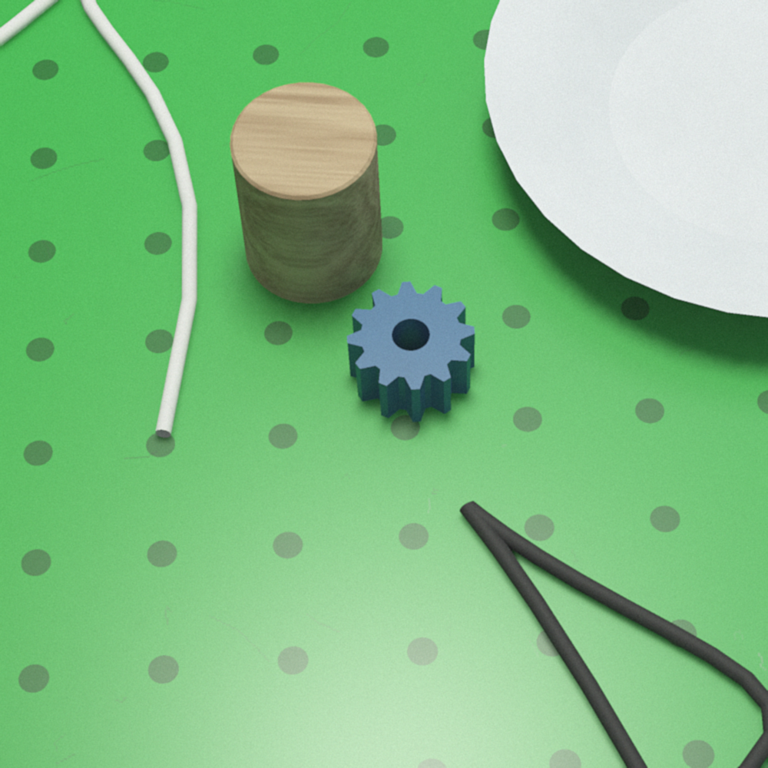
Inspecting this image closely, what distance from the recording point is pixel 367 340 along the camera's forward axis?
621 millimetres

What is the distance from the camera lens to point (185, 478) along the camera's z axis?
0.621m

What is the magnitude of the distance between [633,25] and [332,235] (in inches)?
5.17

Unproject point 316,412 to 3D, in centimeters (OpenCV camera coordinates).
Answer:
(-1.9, 0.8, 63.0)

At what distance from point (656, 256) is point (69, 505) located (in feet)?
0.571

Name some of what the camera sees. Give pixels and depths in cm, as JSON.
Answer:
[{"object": "cylinder", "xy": [308, 191], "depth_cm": 60.6}]

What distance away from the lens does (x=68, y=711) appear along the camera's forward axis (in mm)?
587

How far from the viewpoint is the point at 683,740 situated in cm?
57.7

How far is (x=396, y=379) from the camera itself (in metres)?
0.616

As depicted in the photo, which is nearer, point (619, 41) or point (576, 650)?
point (576, 650)

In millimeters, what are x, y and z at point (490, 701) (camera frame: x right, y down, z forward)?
(27, 81, 584)

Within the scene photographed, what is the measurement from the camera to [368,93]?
0.687 m

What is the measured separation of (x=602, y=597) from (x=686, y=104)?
0.163 metres

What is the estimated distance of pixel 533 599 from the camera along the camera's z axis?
0.594 metres

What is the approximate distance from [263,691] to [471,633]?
56 mm

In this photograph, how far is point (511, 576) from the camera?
598 mm

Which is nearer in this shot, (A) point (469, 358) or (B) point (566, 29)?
(A) point (469, 358)

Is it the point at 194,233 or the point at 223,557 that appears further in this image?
the point at 194,233
